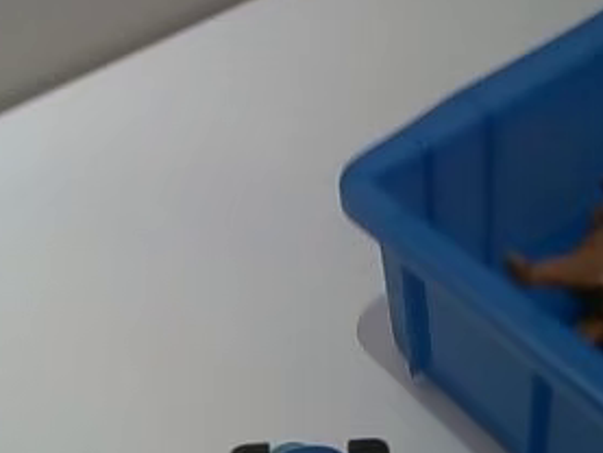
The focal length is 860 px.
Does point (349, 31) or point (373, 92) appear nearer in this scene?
point (373, 92)

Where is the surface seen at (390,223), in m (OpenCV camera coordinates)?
(0.022, -0.001, 0.213)

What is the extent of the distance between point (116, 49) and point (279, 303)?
199 millimetres

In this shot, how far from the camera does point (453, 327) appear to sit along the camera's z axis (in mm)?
226

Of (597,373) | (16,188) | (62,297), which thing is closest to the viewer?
(597,373)

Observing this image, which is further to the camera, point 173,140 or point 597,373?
point 173,140

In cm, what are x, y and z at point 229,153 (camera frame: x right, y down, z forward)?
(-3.0, -3.1, 36.1)

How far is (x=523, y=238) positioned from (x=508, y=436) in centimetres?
7.5

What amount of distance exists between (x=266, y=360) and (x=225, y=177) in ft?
0.315

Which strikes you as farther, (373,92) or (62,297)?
(373,92)

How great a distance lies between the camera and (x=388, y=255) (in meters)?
0.235

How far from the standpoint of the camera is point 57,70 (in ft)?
1.370

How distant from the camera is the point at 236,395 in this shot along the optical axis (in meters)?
0.271

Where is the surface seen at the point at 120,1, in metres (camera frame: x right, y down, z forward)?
(-0.090, -0.112, 0.421)

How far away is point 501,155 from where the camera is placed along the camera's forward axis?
0.256m

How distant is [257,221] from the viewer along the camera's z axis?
1.076 feet

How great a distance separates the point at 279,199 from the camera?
33.5 centimetres

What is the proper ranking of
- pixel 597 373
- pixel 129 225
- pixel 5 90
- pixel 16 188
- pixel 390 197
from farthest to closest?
pixel 5 90
pixel 16 188
pixel 129 225
pixel 390 197
pixel 597 373

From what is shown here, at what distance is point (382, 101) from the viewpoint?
0.374m

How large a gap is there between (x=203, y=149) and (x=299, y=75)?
64 mm

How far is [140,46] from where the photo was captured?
1.441ft

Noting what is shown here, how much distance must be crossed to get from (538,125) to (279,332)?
0.348 feet

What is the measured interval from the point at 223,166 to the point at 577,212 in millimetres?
141
